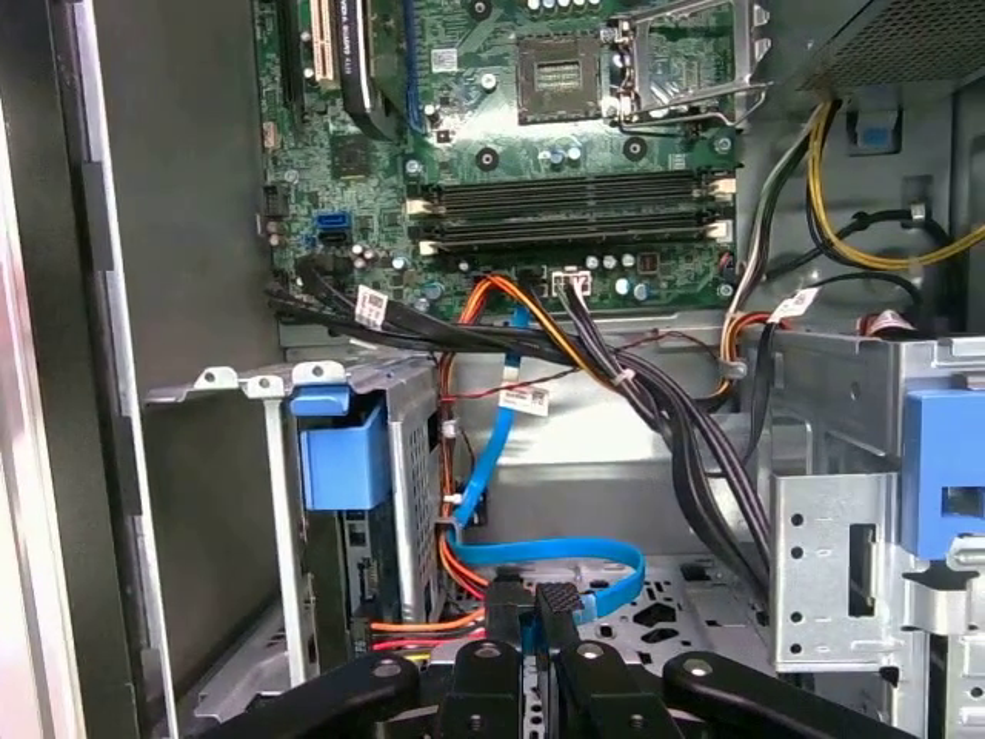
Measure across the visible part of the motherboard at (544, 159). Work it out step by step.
Physical span ≈ 24.5 cm
Edge pixels: (265, 159), (736, 159)
Apparent span = 736 - 265 = 471 px
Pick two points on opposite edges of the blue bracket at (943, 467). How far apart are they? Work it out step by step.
Physical span ≈ 4.7 cm
Edge pixels: (943, 390), (943, 558)
Apparent span = 558 - 390 = 168 px
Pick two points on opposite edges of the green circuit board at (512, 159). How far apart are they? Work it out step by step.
Physical span ≈ 24.5 cm
Edge pixels: (265, 159), (736, 159)
Apparent span = 736 - 265 = 471 px
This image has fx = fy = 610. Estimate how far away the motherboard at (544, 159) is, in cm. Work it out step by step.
Distance from the camera = focal length · physical span / apparent span = 610 · 24.5 / 471 = 31.7 cm
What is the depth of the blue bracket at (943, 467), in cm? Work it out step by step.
Distance from the camera = focal length · physical span / apparent span = 610 · 4.7 / 168 = 17.1 cm
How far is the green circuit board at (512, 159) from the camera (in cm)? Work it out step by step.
Distance from the camera = focal length · physical span / apparent span = 610 · 24.5 / 471 = 31.7 cm
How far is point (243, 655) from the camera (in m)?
0.249
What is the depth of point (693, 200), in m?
0.304
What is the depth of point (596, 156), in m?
0.311
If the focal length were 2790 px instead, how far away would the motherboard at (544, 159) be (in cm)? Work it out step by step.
Distance from the camera = focal length · physical span / apparent span = 2790 · 24.5 / 471 = 145.1 cm
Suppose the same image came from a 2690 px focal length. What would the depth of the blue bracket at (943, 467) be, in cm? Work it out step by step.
Distance from the camera = focal length · physical span / apparent span = 2690 · 4.7 / 168 = 75.3 cm
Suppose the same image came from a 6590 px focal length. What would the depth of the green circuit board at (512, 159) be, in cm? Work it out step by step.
Distance from the camera = focal length · physical span / apparent span = 6590 · 24.5 / 471 = 342.8 cm
